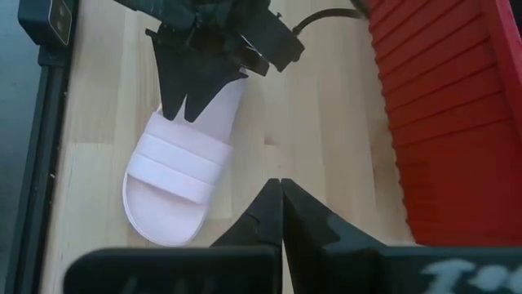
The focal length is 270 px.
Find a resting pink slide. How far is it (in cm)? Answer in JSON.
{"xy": [180, 156], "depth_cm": 28.2}
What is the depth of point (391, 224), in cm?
42.4
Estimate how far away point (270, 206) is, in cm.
7.6
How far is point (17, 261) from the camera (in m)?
0.262
